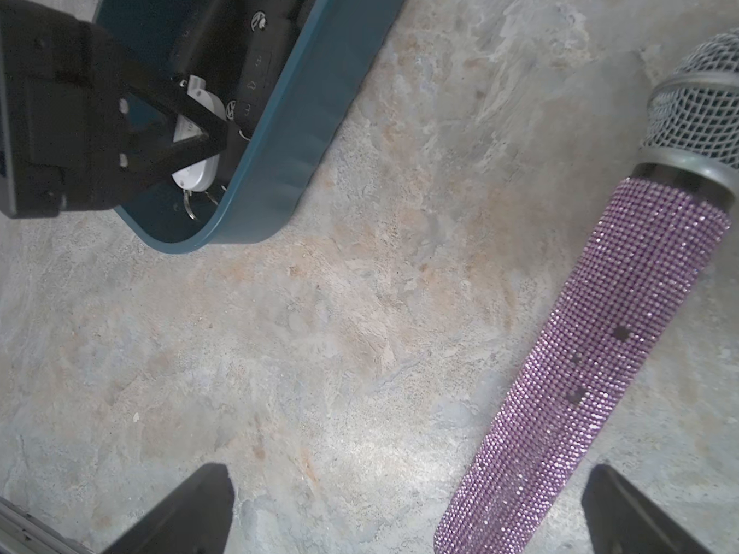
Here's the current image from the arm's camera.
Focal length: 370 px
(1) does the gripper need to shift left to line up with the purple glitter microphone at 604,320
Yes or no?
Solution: No.
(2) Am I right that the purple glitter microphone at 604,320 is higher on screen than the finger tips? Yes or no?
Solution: Yes.
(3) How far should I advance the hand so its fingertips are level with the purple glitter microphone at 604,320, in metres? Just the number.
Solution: 0.057
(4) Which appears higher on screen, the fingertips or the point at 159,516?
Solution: The fingertips.
